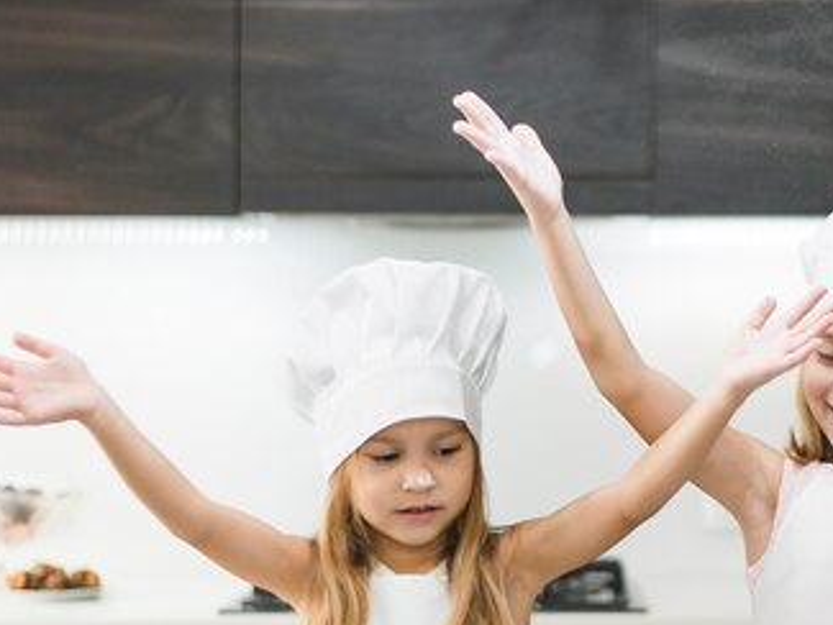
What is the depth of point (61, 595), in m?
3.082
